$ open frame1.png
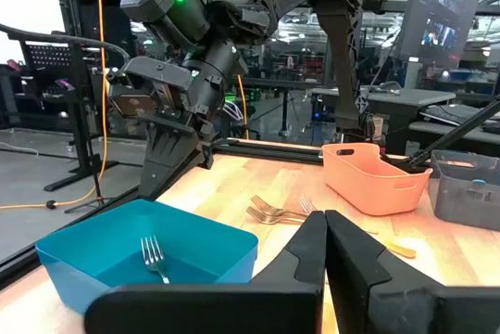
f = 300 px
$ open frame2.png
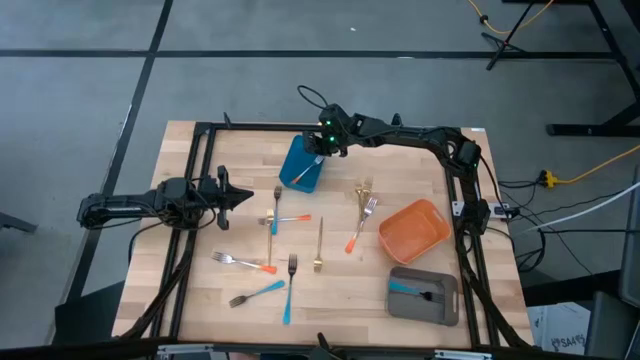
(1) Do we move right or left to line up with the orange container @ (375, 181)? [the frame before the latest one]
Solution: Right.
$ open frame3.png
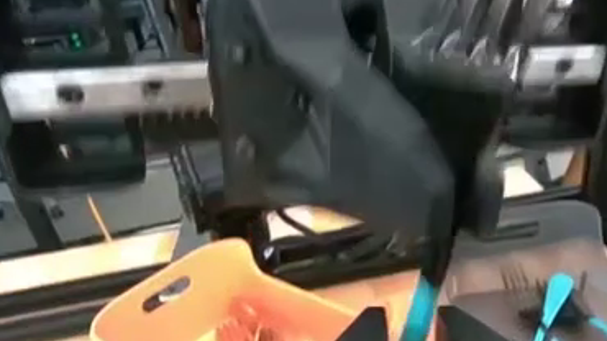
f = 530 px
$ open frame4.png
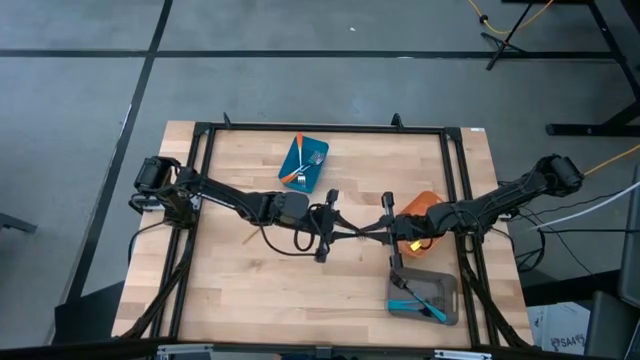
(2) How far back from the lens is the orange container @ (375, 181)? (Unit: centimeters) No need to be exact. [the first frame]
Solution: Approx. 49 cm.
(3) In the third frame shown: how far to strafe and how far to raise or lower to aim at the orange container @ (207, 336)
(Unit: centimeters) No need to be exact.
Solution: 14 cm left, then 18 cm down.
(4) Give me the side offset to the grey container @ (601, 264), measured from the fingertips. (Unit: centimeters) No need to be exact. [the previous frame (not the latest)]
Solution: 18 cm right.
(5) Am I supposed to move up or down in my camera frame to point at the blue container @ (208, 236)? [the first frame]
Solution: Down.
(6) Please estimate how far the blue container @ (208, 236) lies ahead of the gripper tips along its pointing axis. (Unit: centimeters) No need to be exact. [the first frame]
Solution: Approx. 20 cm.
